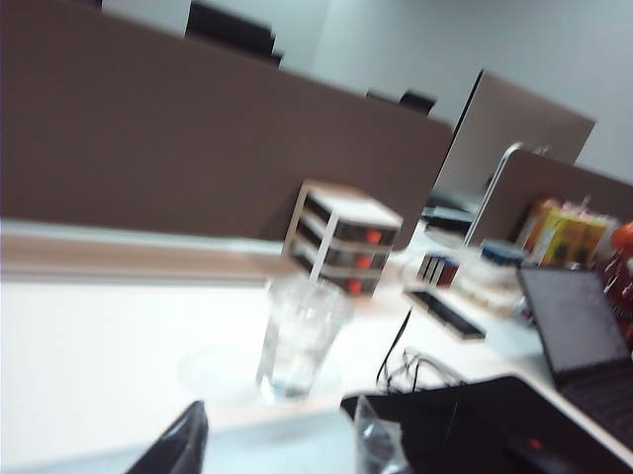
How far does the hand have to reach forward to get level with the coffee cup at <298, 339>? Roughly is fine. Something like 29 cm.
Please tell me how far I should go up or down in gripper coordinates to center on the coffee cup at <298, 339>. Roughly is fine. The gripper should go 24 cm down.
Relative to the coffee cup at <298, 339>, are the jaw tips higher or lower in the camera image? The jaw tips are lower in the camera image.
